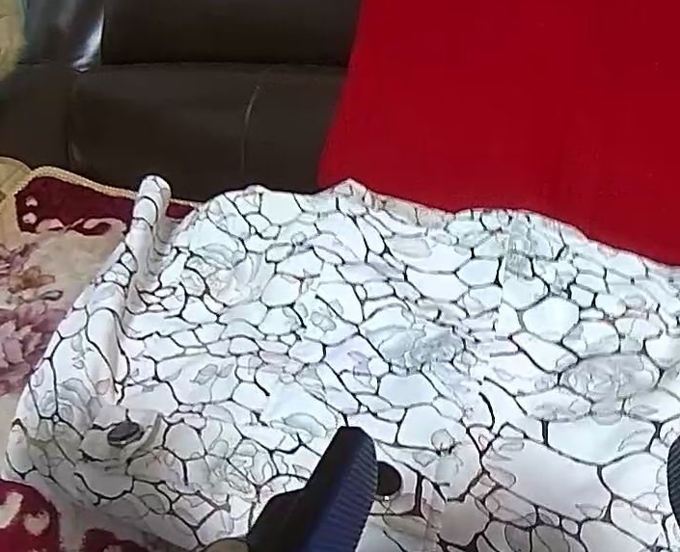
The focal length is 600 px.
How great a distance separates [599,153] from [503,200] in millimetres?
106

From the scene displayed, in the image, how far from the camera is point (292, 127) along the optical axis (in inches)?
24.96

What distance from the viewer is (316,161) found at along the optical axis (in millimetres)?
624

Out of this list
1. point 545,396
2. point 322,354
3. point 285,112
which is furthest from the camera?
point 285,112

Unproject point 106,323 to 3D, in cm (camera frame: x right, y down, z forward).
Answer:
(-17.0, 3.2, 40.4)

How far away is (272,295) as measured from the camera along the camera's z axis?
44.0 cm

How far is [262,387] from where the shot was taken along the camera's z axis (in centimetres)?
35.6

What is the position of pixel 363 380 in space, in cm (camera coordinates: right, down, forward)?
(1.3, 6.3, 35.8)

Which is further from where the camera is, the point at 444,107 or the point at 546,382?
the point at 444,107

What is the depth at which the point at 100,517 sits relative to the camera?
0.355 m

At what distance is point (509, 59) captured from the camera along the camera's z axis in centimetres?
55.0

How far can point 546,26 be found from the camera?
0.537m

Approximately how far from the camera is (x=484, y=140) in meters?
0.563

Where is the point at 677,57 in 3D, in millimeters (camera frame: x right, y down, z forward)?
(320, -223, 489)

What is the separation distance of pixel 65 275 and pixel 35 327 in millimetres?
79

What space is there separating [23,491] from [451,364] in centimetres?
32.7

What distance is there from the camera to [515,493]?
26.7cm

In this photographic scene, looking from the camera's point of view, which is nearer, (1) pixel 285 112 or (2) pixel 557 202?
(2) pixel 557 202

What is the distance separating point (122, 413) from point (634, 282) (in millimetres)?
372

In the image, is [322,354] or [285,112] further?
[285,112]

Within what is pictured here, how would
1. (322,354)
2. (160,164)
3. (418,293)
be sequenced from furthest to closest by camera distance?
(160,164) → (418,293) → (322,354)

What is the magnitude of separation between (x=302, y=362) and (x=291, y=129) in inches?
13.19

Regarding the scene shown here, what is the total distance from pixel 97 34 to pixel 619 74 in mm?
785
